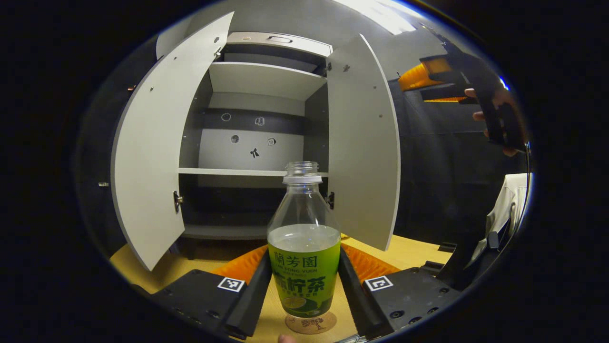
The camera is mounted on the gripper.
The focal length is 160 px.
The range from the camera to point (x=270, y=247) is 11 cm.
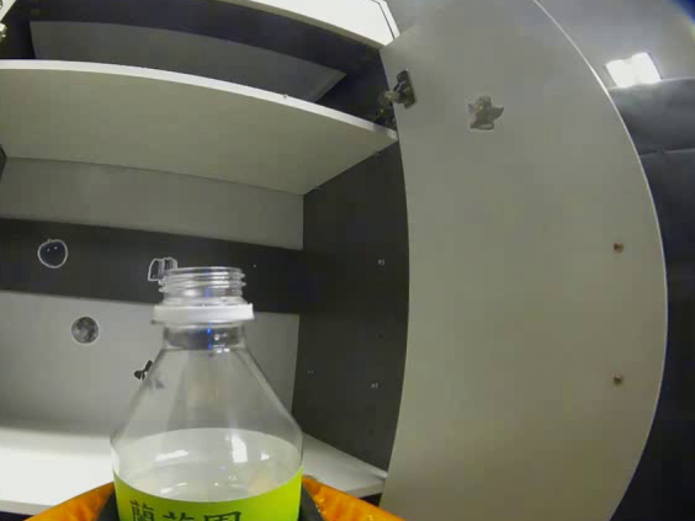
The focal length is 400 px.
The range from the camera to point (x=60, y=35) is 19 cm.
